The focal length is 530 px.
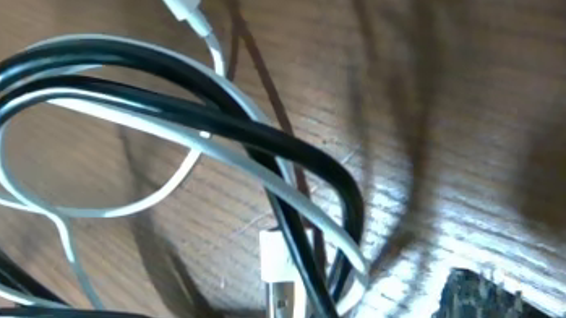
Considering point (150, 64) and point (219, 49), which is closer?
point (150, 64)

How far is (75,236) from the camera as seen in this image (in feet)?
0.680

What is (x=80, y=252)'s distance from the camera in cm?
20.6

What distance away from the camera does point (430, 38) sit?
12.3cm

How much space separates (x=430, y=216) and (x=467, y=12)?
0.046 meters

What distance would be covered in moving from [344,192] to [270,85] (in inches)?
1.77

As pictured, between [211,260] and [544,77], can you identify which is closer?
[544,77]

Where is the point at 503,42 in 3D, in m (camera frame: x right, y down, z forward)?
(0.045, -0.024, 0.116)

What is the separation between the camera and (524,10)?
0.371ft

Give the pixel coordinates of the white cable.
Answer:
[106, 112]

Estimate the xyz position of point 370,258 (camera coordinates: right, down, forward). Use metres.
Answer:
(0.021, 0.025, 0.138)

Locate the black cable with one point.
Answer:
[96, 59]

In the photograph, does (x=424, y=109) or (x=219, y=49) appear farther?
(x=219, y=49)

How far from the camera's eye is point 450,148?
0.124 meters

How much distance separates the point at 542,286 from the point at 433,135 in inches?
1.49

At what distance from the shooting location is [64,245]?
0.699 ft

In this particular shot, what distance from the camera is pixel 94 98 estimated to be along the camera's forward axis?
0.102 m

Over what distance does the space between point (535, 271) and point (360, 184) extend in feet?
0.136

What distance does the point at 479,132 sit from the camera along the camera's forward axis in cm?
12.1
